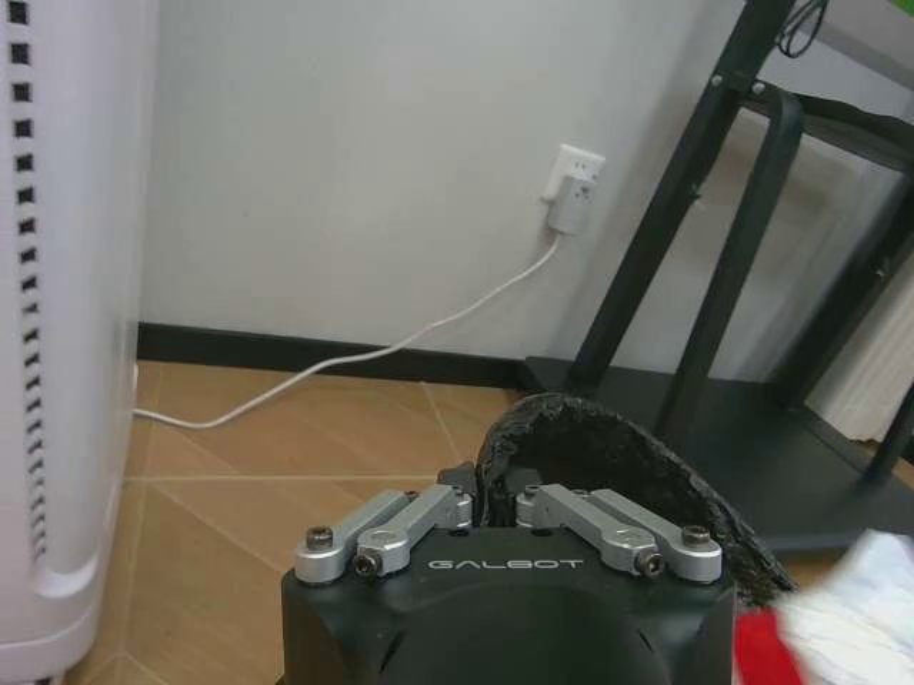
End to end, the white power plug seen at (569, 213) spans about 3.3 inches.
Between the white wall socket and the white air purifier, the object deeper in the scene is the white wall socket.
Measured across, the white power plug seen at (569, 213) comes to 2.2 inches.
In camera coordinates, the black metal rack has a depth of 36.1 inches.
